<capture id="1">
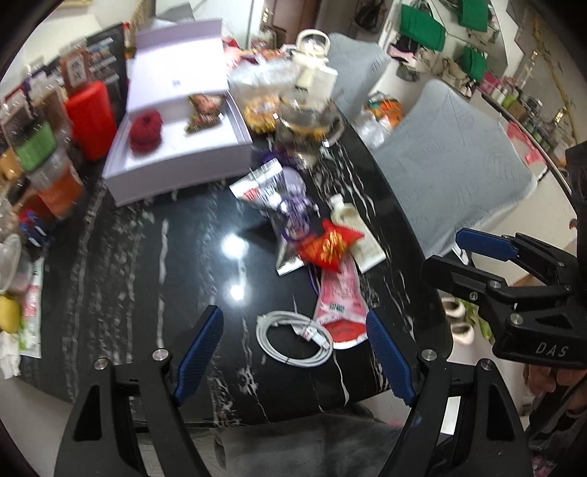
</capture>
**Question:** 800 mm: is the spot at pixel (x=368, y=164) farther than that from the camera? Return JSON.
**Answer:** {"answer": false}

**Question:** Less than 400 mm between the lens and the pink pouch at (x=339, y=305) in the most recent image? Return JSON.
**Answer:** {"answer": true}

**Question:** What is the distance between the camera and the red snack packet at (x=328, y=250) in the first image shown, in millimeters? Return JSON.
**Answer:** {"answer_mm": 240}

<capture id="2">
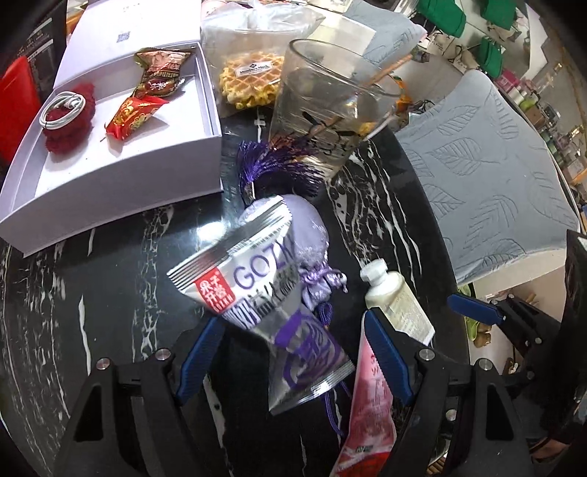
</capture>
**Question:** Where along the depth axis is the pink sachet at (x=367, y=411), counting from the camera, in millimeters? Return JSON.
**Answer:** {"answer_mm": 125}

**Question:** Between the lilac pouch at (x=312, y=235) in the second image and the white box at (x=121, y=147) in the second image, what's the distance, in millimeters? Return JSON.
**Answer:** {"answer_mm": 204}

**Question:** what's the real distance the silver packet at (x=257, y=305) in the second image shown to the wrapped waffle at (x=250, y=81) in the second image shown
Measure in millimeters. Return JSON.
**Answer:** {"answer_mm": 224}

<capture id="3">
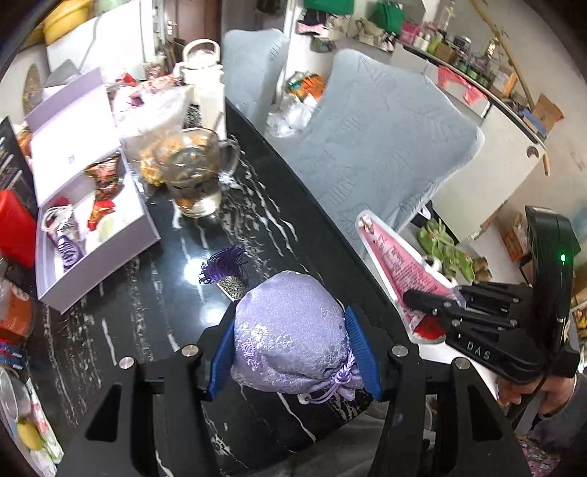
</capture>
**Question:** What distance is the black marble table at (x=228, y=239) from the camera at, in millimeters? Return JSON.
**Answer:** {"answer_mm": 302}

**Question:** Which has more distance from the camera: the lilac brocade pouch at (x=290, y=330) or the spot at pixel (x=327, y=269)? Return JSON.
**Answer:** {"answer": "spot at pixel (x=327, y=269)"}

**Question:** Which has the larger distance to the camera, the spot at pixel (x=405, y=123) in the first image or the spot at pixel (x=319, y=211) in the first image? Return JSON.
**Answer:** {"answer": "spot at pixel (x=405, y=123) in the first image"}

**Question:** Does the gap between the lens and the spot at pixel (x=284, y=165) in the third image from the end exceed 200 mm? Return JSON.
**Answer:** {"answer": true}

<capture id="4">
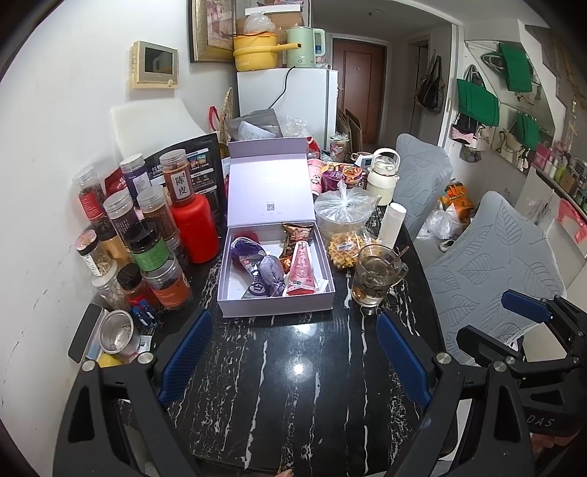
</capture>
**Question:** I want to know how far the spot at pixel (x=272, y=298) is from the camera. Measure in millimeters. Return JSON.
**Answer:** {"answer_mm": 399}

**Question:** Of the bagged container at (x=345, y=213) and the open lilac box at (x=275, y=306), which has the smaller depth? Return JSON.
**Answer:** {"answer": "open lilac box"}

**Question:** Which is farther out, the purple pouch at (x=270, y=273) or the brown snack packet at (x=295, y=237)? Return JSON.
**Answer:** {"answer": "brown snack packet"}

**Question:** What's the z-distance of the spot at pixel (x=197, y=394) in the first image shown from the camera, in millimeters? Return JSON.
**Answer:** {"answer_mm": 174}

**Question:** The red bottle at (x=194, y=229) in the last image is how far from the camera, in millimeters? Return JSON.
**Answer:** {"answer_mm": 472}

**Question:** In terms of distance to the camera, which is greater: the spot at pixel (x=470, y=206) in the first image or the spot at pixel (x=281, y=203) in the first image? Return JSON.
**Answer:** {"answer": "spot at pixel (x=470, y=206) in the first image"}

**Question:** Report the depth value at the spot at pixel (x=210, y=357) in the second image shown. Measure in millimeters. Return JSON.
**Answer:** {"answer_mm": 90}

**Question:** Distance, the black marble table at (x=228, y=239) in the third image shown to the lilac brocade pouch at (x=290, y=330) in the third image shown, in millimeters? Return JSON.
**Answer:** {"answer_mm": 231}

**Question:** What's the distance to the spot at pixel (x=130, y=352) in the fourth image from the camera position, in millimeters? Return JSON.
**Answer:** {"answer_mm": 326}

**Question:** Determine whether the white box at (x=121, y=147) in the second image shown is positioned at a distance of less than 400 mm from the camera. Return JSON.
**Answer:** {"answer": true}

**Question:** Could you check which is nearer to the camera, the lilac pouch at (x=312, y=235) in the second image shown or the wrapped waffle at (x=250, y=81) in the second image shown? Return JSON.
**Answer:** {"answer": "lilac pouch"}

